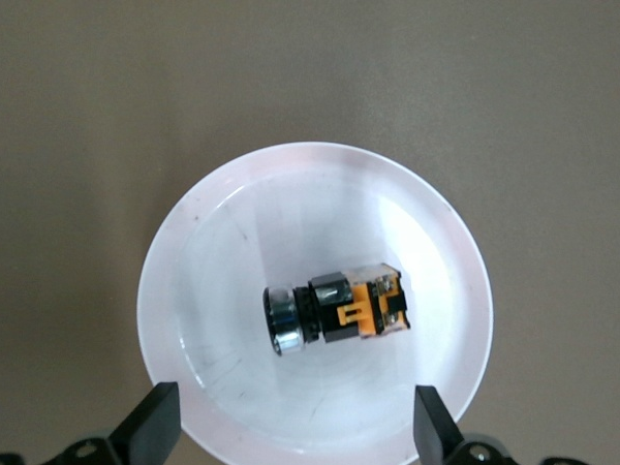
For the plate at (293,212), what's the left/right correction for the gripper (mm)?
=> left by 6 millimeters
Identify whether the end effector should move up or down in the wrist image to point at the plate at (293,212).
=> up
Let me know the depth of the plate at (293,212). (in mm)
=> 217 millimeters
